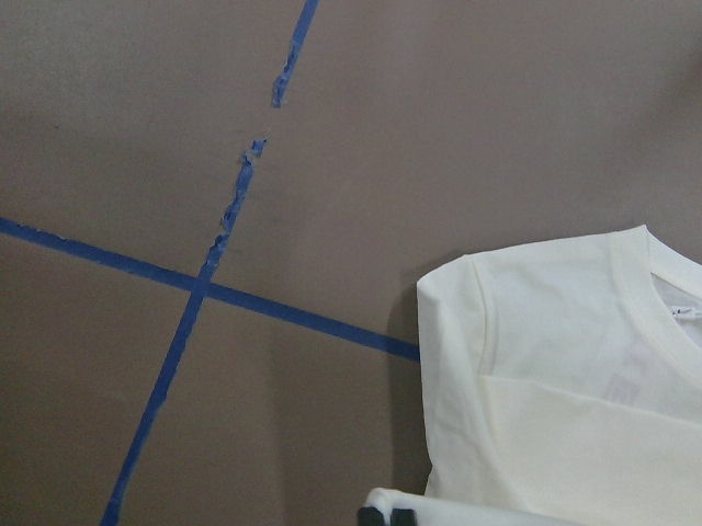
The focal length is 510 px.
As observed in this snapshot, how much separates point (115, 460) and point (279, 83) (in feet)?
0.925

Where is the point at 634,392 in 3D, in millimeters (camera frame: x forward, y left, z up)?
(331, -184, -83)

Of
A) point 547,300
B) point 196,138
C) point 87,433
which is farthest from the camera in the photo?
point 196,138

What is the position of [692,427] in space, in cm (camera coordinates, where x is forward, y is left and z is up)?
(32.6, -21.9, -10.4)

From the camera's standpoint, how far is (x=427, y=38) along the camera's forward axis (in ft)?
1.317

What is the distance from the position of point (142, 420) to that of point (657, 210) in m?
0.380

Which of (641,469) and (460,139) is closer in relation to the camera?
(641,469)

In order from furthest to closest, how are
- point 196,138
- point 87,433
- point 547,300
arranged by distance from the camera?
point 196,138 > point 547,300 > point 87,433

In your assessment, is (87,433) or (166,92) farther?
(166,92)

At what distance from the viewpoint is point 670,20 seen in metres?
0.416

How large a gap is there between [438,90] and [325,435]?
10.37 inches

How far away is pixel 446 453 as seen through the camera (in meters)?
0.314

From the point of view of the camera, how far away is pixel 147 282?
34.1 centimetres

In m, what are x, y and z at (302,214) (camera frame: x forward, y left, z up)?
(0.358, 0.035, 0.036)

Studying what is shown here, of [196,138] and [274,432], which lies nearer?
[274,432]

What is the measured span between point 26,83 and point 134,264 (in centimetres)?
17.0

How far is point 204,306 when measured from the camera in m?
0.338

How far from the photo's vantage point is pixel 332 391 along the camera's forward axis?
0.326 m

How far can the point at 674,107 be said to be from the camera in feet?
1.288

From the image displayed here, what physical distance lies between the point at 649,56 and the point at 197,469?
451 millimetres

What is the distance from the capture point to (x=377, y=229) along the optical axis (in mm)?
357

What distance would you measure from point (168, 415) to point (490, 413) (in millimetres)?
203

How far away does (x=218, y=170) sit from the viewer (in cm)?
36.5
